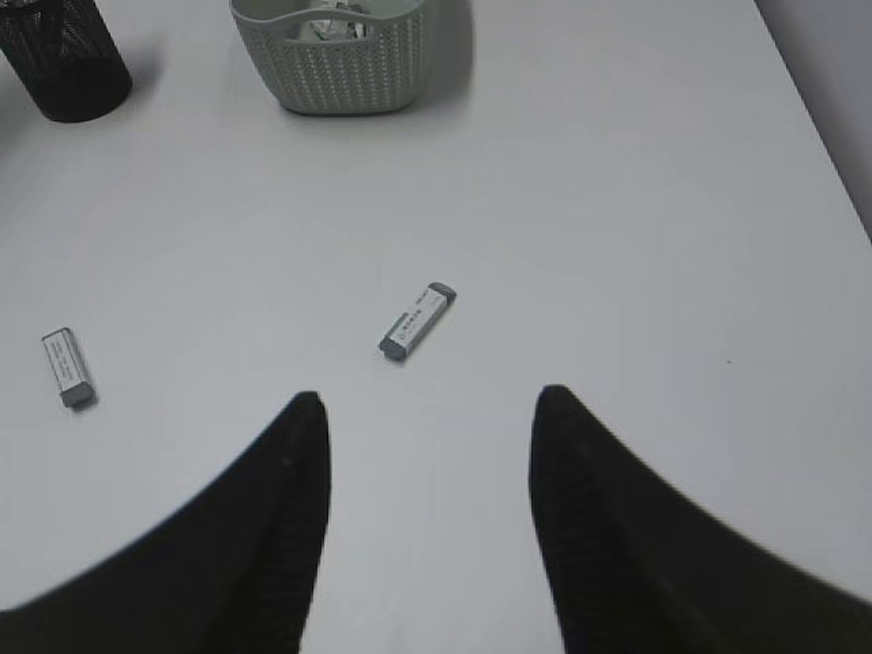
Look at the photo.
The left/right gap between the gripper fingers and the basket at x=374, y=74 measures 35 millimetres to the left.
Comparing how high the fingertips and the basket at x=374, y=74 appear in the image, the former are lower.
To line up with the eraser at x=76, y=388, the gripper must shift left.
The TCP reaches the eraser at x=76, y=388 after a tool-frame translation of 201 millimetres to the left, 134 millimetres down and 239 millimetres forward.
